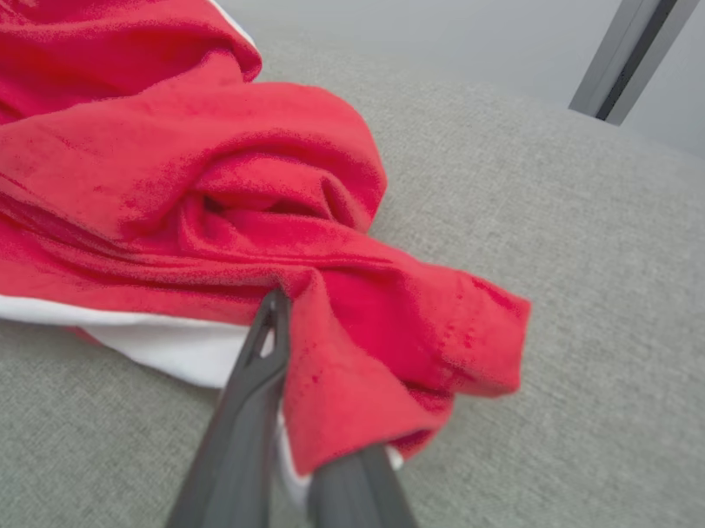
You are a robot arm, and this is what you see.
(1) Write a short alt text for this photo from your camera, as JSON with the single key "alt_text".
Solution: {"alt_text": "Dark gripper jaws at a crumpled red and white cloth item on a grey textured surface"}
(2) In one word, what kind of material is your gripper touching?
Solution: Fabric
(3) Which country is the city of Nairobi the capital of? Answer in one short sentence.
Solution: Nairobi is the capital of Kenya.
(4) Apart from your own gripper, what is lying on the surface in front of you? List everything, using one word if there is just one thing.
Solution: Cloth
(5) Could you tell me how far apart the garment at pixel (90,145) and the spot at pixel (468,152) really are, in inches?
Solution: around 7.2 inches
